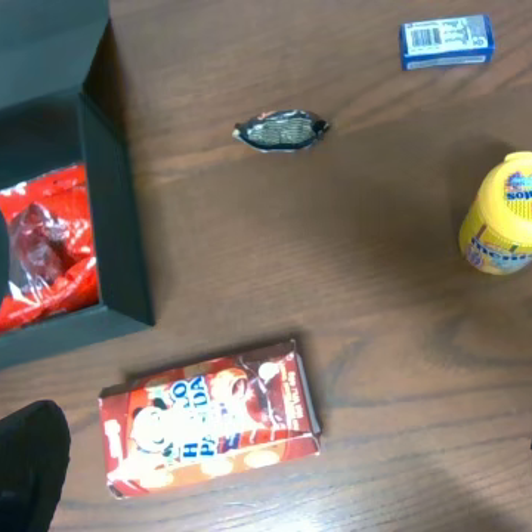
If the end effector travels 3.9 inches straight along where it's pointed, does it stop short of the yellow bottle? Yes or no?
yes
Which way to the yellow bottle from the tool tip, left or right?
right
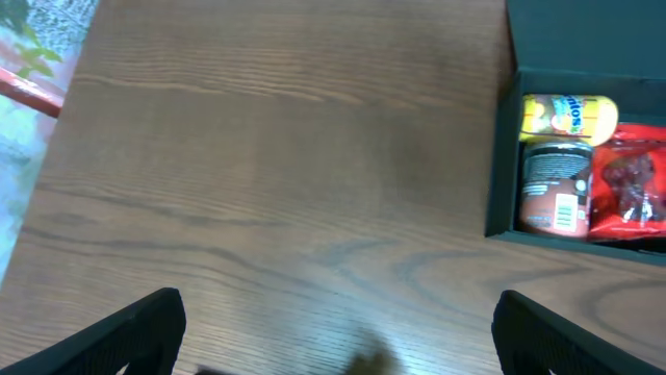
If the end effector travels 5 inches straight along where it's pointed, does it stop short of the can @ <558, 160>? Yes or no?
yes
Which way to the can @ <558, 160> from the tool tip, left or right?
right
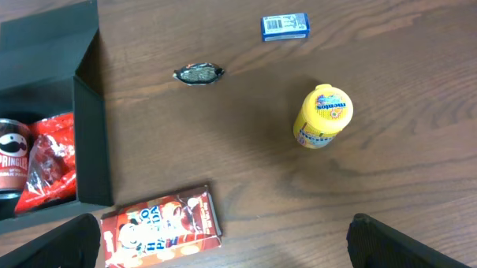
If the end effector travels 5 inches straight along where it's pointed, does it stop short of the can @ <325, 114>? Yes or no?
yes
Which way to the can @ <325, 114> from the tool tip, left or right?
right
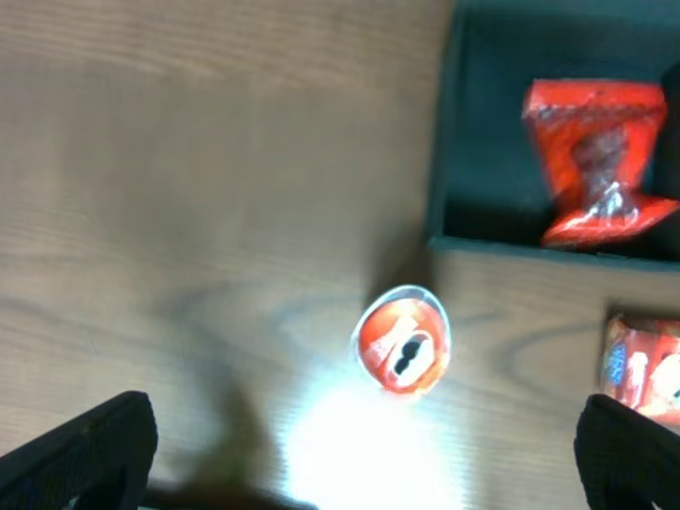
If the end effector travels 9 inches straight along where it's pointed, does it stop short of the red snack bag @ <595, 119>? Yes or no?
yes
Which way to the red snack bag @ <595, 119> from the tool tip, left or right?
right
